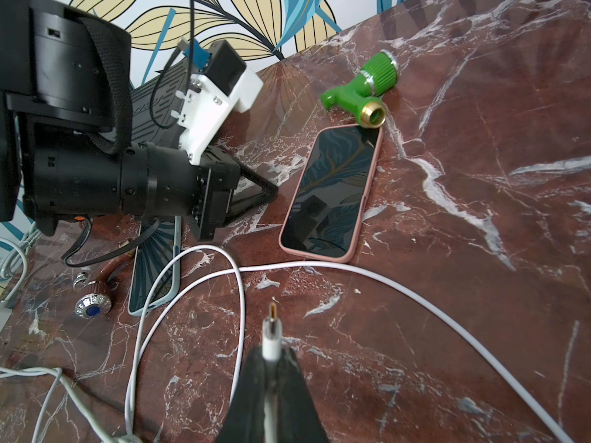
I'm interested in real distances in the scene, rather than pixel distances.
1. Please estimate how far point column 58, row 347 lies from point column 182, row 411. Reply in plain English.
The real-world distance between point column 58, row 347 and point column 182, row 411 is approximately 25.4 cm.
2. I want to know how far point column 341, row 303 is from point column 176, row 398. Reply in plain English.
The vector from point column 341, row 303 to point column 176, row 398 has a length of 17.1 cm.
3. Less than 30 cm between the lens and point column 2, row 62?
Yes
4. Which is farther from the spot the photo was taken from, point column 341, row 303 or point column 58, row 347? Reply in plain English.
When point column 341, row 303 and point column 58, row 347 are compared by camera distance, the farther is point column 58, row 347.
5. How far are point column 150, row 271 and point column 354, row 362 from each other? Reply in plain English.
A string stretched from point column 150, row 271 to point column 354, row 362 would measure 25.9 cm.
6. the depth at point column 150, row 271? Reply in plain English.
The distance from the camera to point column 150, row 271 is 30.3 cm.
